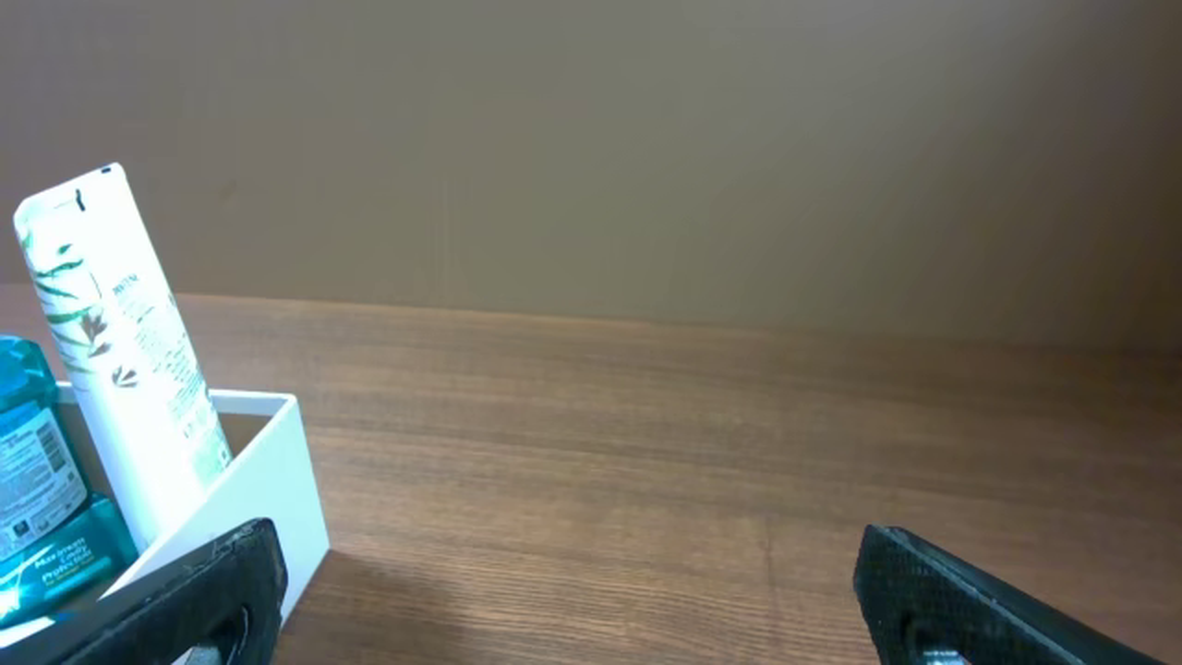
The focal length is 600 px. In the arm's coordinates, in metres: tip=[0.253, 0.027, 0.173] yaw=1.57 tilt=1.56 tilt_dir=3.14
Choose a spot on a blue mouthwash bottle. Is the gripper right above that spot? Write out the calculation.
Blue mouthwash bottle: pixel (67, 547)
Where the gripper would land: below the image
Error right in the image ≈ -0.245 m
Error up in the image ≈ 0.141 m
Image right, in the arm's axes = (cos(yaw), sin(yaw)) = (cos(1.57), sin(1.57)) = (0.001, 1.000)
Image up, in the arm's axes = (-sin(yaw), cos(yaw)) = (-1.000, 0.001)
Move = error right × image right + error up × image up = -0.245 × (0.001, 1.000) + 0.141 × (-1.000, 0.001) = (-0.141, -0.245) m
Target = tip + move = (0.253, 0.027) + (-0.141, -0.245) = (0.112, -0.218) m
Distance to move = √((-0.141)² + (-0.245)²) = 0.283 m
Lined up (within 0.02 m)? 0.283 ≥ 0.02, so no
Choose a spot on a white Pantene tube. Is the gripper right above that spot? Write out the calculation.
White Pantene tube: pixel (100, 285)
Where the gripper would land: below the image
Error right in the image ≈ -0.179 m
Error up in the image ≈ 0.134 m
Image right, in the arm's axes = (cos(yaw), sin(yaw)) = (cos(1.57), sin(1.57)) = (0.001, 1.000)
Image up, in the arm's axes = (-sin(yaw), cos(yaw)) = (-1.000, 0.001)
Move = error right × image right + error up × image up = -0.179 × (0.001, 1.000) + 0.134 × (-1.000, 0.001) = (-0.134, -0.179) m
Target = tip + move = (0.253, 0.027) + (-0.134, -0.179) = (0.119, -0.152) m
Distance to move = √((-0.134)² + (-0.179)²) = 0.224 m
Lined up (within 0.02 m)? 0.224 ≥ 0.02, so no
